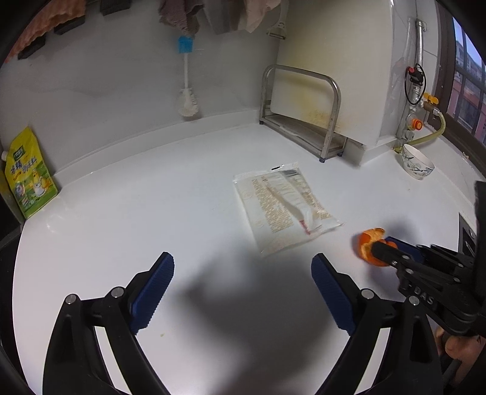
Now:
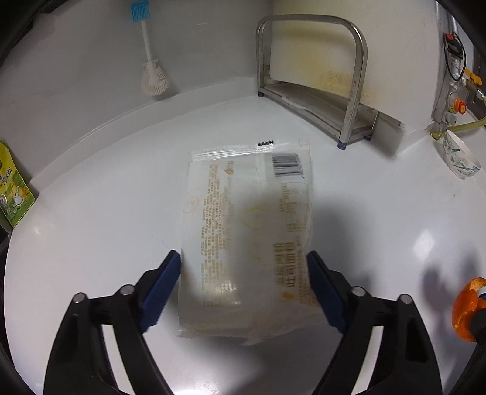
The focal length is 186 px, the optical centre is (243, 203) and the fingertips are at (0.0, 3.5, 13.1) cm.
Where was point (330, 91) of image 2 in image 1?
[315, 124]
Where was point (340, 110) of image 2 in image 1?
[321, 136]
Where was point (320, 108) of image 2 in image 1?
[307, 134]
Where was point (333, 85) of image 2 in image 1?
[317, 120]
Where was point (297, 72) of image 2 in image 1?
[292, 109]
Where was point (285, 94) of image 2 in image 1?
[282, 124]
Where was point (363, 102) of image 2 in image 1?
[336, 131]
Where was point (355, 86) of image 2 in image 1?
[331, 122]
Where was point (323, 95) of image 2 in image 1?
[309, 126]
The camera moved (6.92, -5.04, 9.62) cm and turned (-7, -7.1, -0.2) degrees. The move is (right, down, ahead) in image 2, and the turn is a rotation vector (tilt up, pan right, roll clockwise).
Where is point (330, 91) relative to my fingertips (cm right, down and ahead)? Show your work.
Same point in image 1: (315, 124)
Lens distortion: too large to triangulate
Depth by eye ~ 18.5 cm
Right of the camera ~ 11.1 cm
Down from the camera ~ -14.2 cm
From the fingertips = (right, down, depth) - fingertips = (11.1, -14.2, 18.5) - (0.0, 3.5, 13.1) = (11.1, -17.7, 5.4) cm
Between the fingers? no
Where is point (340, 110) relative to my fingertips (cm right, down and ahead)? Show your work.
Same point in image 1: (321, 136)
Lens distortion: too large to triangulate
Depth by eye ~ 21.7 cm
Right of the camera ~ 14.1 cm
Down from the camera ~ -13.4 cm
From the fingertips = (right, down, depth) - fingertips = (14.1, -13.4, 21.7) - (0.0, 3.5, 13.1) = (14.1, -16.9, 8.6) cm
Between the fingers? no
